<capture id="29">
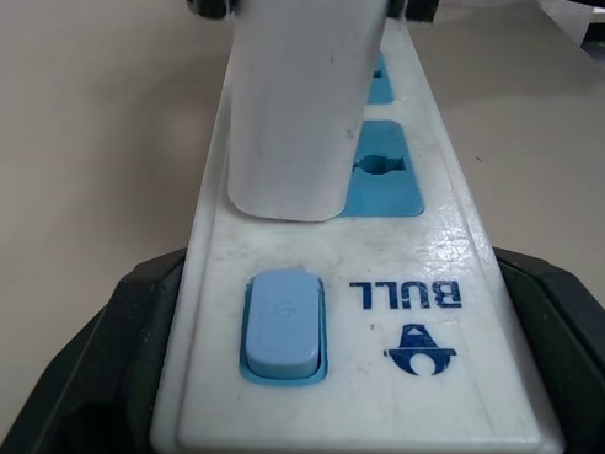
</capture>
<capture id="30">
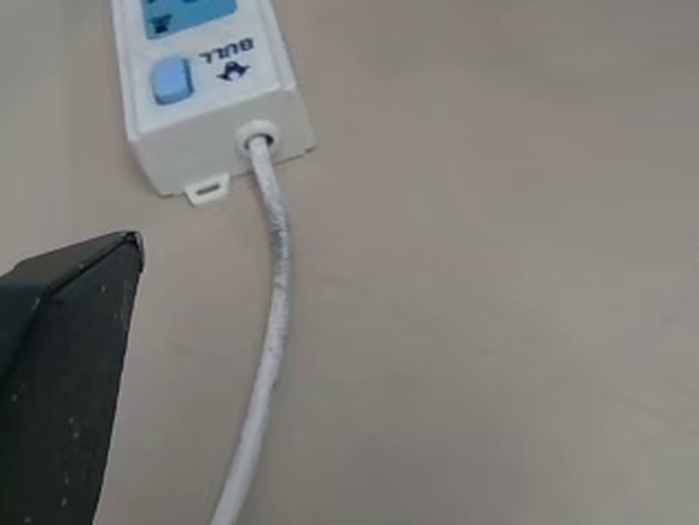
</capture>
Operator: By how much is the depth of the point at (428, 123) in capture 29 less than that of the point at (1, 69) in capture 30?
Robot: 23.3 cm
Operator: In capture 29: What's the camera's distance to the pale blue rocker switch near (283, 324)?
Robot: 7.4 cm
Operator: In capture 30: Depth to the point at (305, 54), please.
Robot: 32.2 cm
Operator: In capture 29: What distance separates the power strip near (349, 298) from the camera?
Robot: 8.2 cm
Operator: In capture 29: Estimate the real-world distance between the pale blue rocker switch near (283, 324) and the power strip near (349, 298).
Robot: 1.4 cm
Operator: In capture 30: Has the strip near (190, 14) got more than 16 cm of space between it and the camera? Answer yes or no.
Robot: Yes
